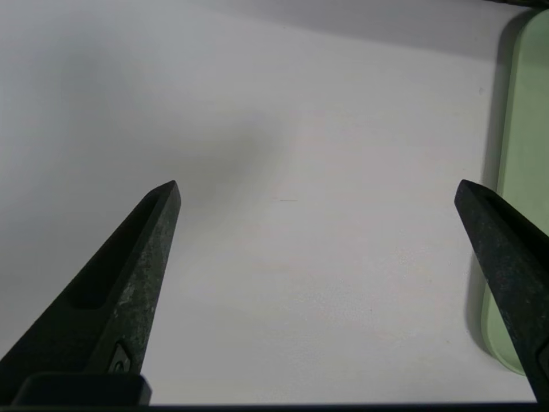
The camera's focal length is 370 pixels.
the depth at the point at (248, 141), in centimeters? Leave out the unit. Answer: 26.9
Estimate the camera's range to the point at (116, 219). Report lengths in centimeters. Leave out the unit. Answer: 26.4
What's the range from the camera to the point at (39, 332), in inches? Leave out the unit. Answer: 2.7
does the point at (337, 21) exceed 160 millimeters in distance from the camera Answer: Yep.
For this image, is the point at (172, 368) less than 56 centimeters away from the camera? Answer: Yep.
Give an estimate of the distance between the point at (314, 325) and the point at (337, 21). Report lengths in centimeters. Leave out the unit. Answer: 22.6
